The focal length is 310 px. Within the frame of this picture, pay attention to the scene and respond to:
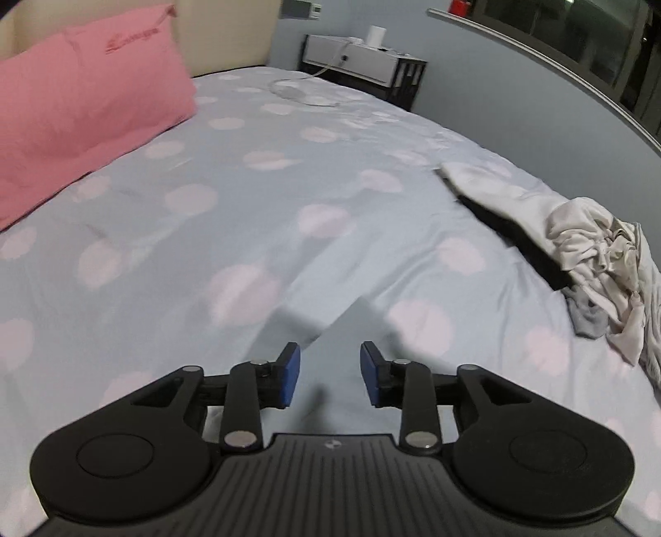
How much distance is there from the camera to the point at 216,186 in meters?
0.384

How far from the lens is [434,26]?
1.076 m

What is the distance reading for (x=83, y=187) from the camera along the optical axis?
1.113 feet

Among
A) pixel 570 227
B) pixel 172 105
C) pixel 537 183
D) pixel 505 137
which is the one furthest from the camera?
pixel 505 137

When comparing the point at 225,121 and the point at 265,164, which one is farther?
the point at 225,121

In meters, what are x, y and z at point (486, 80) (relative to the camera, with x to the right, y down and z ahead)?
(0.711, -0.940, 1.124)

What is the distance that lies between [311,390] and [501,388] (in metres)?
0.152

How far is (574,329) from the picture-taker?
0.323 meters

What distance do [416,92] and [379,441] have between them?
1.655m

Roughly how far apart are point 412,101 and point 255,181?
4.339 feet

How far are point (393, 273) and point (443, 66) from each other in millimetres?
1424

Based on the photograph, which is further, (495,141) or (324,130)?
(495,141)

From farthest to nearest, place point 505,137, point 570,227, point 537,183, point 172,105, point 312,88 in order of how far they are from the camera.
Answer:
point 505,137
point 312,88
point 537,183
point 172,105
point 570,227

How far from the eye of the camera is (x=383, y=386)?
101 millimetres

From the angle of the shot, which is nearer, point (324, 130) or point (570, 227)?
point (570, 227)

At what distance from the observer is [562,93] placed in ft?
3.064

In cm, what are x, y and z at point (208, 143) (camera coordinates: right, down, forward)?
(-22.0, -23.0, 46.2)

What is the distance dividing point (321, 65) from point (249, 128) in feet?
3.061

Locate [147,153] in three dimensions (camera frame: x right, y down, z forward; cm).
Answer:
(-32.1, -21.0, 41.9)

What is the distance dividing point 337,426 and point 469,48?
1.607 meters

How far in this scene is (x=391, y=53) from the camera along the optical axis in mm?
1051

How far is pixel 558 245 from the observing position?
0.372 m

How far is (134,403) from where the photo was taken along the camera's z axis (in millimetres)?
68
